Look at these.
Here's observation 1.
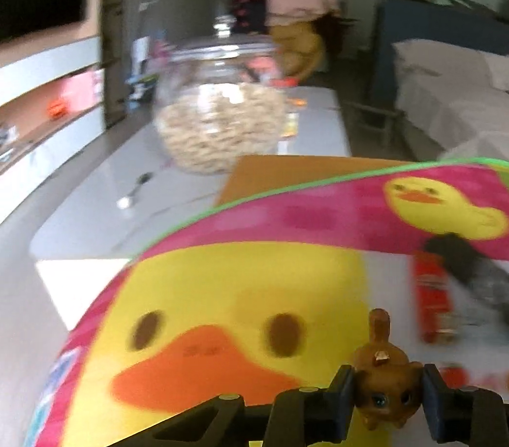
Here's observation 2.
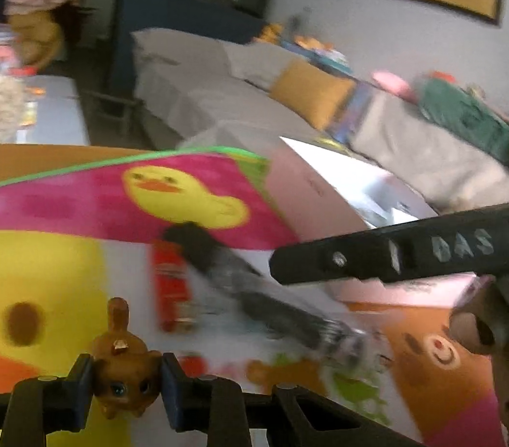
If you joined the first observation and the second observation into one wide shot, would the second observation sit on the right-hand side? yes
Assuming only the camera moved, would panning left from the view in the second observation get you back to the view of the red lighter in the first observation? yes
